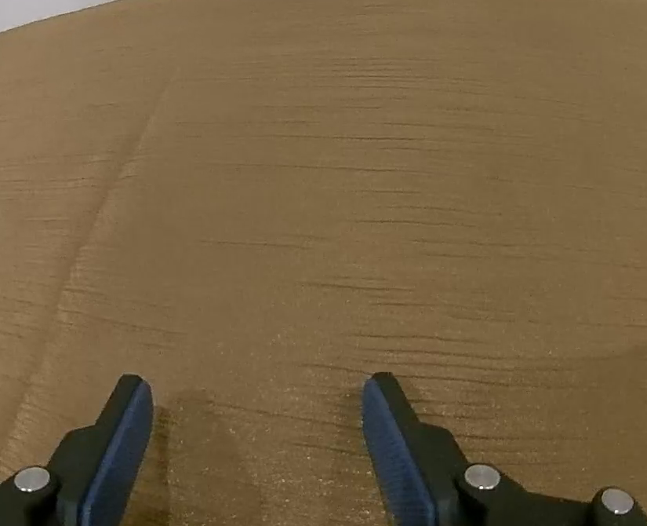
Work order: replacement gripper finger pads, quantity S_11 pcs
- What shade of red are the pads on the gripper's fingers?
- They're blue, not red.
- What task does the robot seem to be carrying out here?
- No clear task can be seen, as the open gripper is holding nothing and there is no object between its fingers.
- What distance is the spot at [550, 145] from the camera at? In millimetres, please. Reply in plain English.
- It's about 173mm away.
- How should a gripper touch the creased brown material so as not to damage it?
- Press lightly and avoid dragging the fingertips, so the material doesn't tear or dent.
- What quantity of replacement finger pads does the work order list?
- The work order lists S_11 pcs of replacement finger pads.
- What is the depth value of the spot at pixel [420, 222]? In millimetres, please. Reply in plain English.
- Somewhere near 158mm.
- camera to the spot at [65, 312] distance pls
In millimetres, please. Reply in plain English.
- 153mm from the camera.
